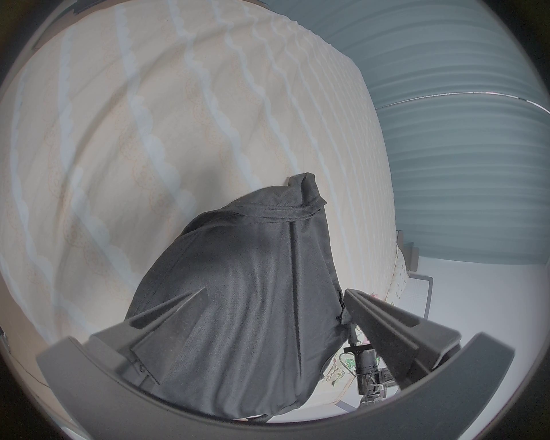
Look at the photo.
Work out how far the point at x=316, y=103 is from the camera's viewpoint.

Looks like 9.7 inches.

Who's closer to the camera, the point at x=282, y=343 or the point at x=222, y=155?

The point at x=222, y=155 is nearer.

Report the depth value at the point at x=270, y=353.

Looks like 7.3 inches.

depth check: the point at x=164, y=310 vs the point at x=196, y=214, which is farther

It's the point at x=196, y=214.

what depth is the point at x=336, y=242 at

Close to 11.6 inches.

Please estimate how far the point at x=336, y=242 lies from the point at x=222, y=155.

Around 10.4 inches, point to point.

